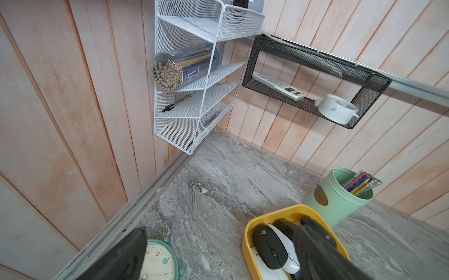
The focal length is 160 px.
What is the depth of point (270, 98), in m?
0.621
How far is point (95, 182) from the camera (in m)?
0.312
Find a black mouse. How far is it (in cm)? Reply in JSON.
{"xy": [267, 242], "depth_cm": 37.7}
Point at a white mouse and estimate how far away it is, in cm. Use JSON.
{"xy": [292, 266], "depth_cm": 35.3}
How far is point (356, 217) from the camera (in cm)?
55.8
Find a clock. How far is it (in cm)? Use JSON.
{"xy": [159, 266], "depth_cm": 32.4}
